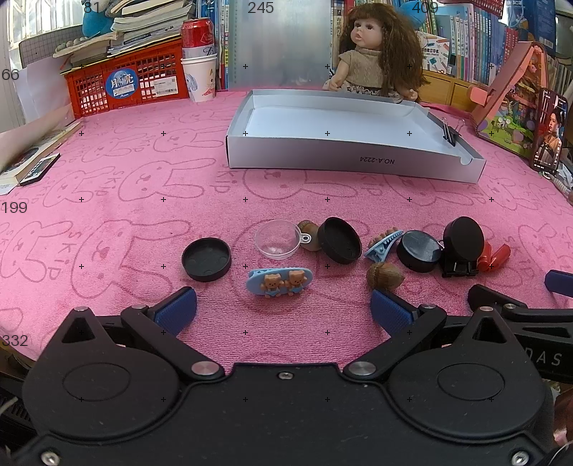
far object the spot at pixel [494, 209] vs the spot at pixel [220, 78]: the spot at pixel [220, 78]
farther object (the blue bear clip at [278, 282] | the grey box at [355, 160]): the grey box
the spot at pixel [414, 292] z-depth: 160 millimetres
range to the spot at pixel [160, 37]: 426 millimetres
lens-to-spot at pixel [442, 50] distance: 461 millimetres
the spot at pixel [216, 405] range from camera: 47 millimetres
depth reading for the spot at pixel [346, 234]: 187 millimetres
